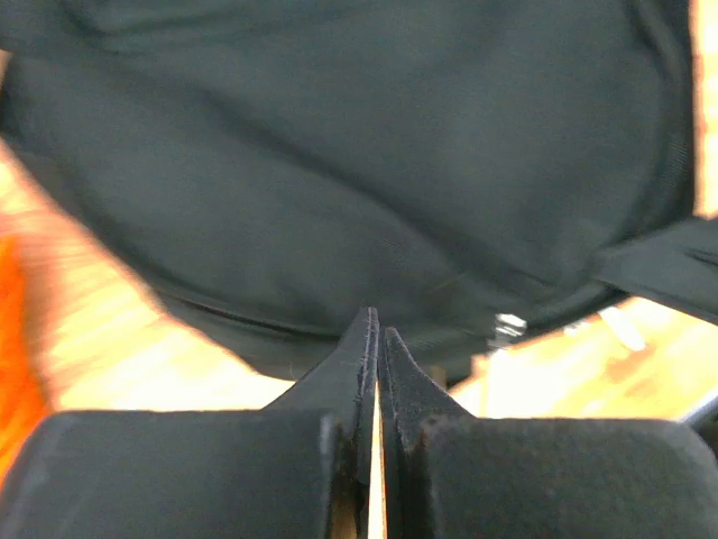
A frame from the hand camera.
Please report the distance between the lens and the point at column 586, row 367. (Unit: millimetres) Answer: Depth: 378 mm.
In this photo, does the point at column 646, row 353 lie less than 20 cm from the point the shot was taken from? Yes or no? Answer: no
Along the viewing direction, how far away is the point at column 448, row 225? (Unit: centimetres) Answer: Looks like 26.1 cm.
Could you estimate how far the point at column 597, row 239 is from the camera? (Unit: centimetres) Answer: About 26.8 cm from the camera.
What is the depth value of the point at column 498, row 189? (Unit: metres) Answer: Roughly 0.266 m from the viewpoint.
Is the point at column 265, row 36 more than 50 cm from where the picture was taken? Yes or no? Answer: no
